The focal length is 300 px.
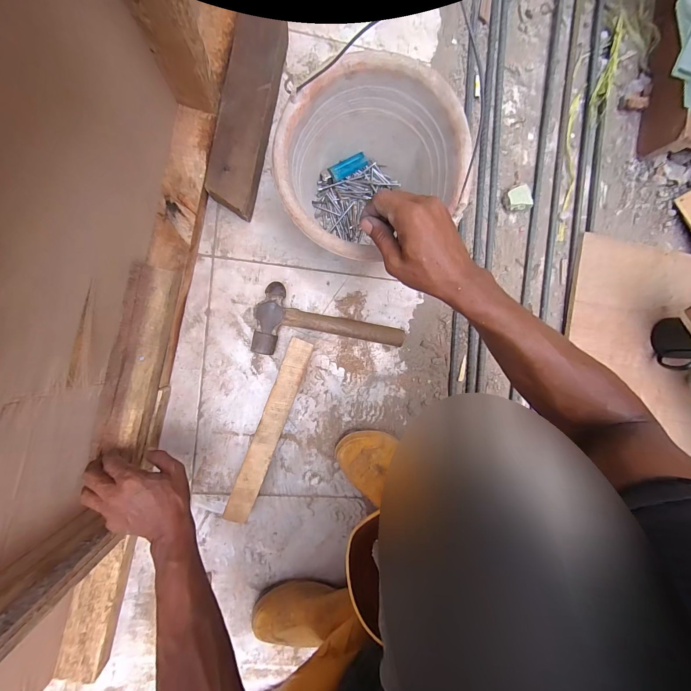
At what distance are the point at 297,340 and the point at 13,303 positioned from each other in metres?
0.298

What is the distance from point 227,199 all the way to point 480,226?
44.4 centimetres

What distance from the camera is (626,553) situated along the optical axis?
6.68 inches

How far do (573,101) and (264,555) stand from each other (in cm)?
103.0

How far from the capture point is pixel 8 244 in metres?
0.247

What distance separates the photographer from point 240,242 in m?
0.507

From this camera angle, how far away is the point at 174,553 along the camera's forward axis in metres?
0.341

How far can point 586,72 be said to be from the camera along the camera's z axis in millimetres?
581

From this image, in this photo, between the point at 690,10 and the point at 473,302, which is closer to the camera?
the point at 473,302

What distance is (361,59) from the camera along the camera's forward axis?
36.3cm

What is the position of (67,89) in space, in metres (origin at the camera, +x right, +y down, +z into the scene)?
(-0.255, -0.236, 0.274)

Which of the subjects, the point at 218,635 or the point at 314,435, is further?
the point at 314,435

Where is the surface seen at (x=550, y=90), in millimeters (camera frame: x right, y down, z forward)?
(397, -494, 576)

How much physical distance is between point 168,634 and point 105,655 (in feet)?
1.064

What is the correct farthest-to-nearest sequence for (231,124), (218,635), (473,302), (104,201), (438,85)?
(231,124) > (438,85) > (104,201) > (218,635) > (473,302)

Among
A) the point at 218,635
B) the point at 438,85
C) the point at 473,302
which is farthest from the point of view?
the point at 438,85

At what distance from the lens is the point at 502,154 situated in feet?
1.828

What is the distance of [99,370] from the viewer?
39.9 cm

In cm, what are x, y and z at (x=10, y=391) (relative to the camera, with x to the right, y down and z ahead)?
(-31.8, 4.4, 28.3)

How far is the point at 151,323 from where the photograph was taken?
42.0 centimetres

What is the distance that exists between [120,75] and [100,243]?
0.623 ft

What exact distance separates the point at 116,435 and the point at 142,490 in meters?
0.110

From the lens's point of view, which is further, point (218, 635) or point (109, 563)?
point (109, 563)
